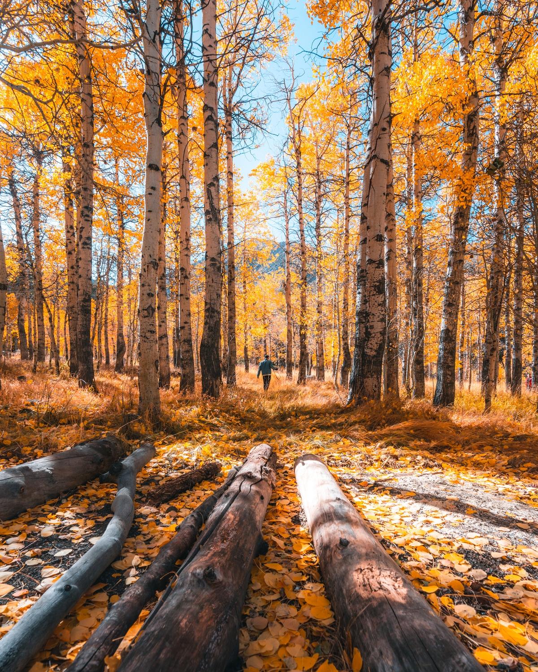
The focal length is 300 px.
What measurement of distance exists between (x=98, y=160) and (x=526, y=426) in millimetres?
11600

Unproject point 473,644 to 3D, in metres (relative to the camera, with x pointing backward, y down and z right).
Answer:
(-1.45, 1.47, 0.97)

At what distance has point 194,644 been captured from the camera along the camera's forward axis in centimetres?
123

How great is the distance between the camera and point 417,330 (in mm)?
8859

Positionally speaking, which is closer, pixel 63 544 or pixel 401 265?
pixel 63 544

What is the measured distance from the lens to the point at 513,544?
2.22m

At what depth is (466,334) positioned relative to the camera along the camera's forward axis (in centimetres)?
2250

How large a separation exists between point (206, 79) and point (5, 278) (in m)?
5.80

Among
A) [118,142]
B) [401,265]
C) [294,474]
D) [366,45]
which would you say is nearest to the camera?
[294,474]

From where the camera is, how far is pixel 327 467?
3832mm

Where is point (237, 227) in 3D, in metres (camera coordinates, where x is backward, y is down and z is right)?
(-19.14, -6.83, -1.96)

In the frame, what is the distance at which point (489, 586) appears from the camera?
72.5 inches

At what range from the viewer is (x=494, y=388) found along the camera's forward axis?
11.0m

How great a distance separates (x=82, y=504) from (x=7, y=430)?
5.87 feet

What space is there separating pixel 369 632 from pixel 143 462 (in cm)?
308

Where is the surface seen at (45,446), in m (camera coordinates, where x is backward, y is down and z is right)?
(-3.57, 1.30, -2.61)

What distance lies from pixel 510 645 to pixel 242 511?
159cm

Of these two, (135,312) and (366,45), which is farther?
(135,312)

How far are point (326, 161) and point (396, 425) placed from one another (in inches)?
481

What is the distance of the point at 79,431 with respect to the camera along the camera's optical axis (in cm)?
400

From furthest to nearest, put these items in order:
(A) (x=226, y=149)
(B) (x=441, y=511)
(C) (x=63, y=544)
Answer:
(A) (x=226, y=149) > (B) (x=441, y=511) > (C) (x=63, y=544)

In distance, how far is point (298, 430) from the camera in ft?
18.8

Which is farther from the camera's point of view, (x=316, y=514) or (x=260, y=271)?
(x=260, y=271)
